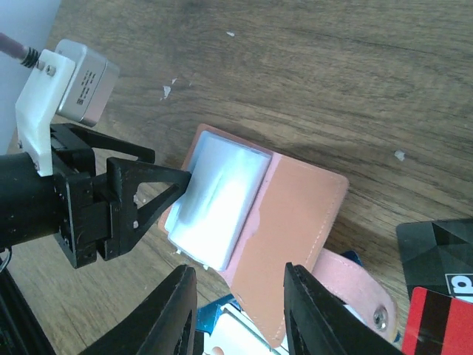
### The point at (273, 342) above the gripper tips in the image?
no

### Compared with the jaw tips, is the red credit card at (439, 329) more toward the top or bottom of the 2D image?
bottom

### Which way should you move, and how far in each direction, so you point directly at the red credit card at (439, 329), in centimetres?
right by 10.6 centimetres, down by 6.5 centimetres

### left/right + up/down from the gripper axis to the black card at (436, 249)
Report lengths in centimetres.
right by 10.8 centimetres, down by 3.1 centimetres

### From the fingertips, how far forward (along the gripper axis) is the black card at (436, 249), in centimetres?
5.5 centimetres

